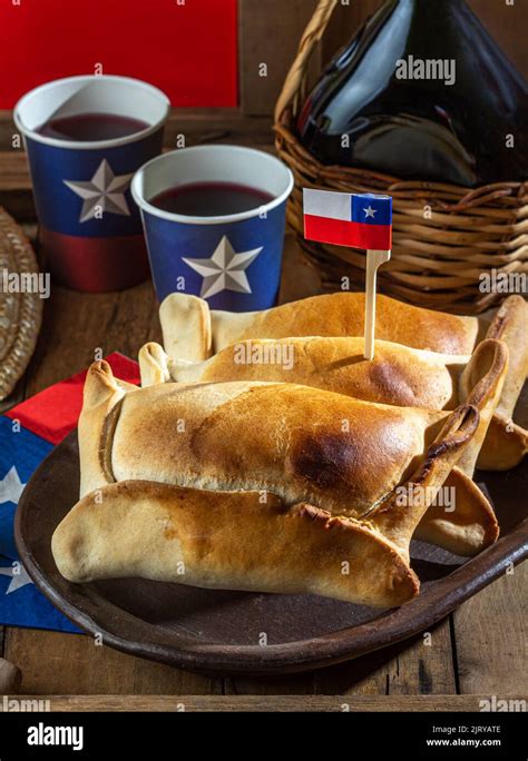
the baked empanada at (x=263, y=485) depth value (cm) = 61
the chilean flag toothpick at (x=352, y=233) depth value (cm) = 66
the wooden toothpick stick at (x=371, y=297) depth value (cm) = 67
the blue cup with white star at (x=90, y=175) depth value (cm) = 83
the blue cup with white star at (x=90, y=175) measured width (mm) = 67
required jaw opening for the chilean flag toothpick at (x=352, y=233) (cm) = 3
